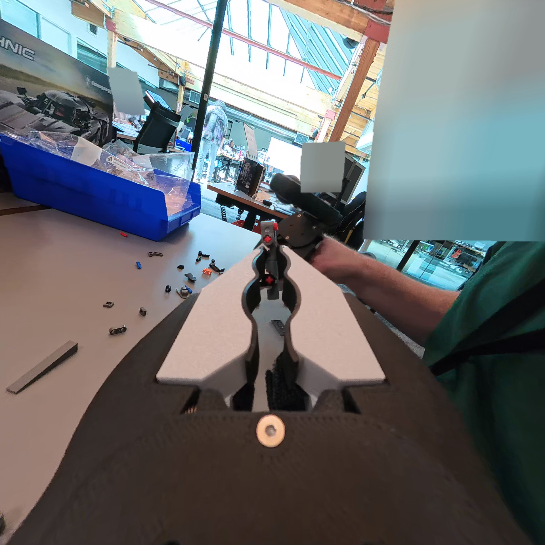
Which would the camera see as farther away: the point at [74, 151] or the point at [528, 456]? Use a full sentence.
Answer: Of the point at [74, 151] and the point at [528, 456], the one farther from the camera is the point at [74, 151].
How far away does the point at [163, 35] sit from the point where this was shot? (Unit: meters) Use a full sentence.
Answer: The depth of the point at [163, 35] is 4.850 metres.
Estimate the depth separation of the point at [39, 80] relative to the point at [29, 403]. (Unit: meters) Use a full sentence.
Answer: From the viewpoint, the point at [39, 80] is farther than the point at [29, 403] by approximately 0.249 metres.
